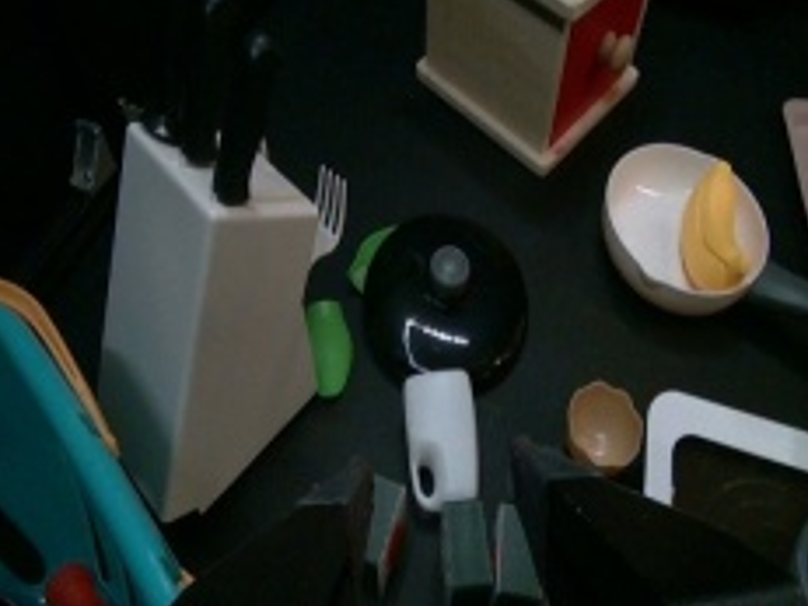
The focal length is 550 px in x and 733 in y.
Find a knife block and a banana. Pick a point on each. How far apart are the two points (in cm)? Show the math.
Knife block: at (204, 352), depth ~ 25.2 cm
Banana: at (711, 257), depth ~ 38.1 cm
Gap in the image plane ~ 30.5 cm
Depth gap = 38.1 - 25.2 = 12.9 cm
Distance = sqrt(gap in the image plane**2 + depth gap**2) = sqrt(30.5**2 + 12.9**2) = 33.1 cm
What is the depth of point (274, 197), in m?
0.259
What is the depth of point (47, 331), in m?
0.209
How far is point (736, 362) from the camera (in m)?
0.374
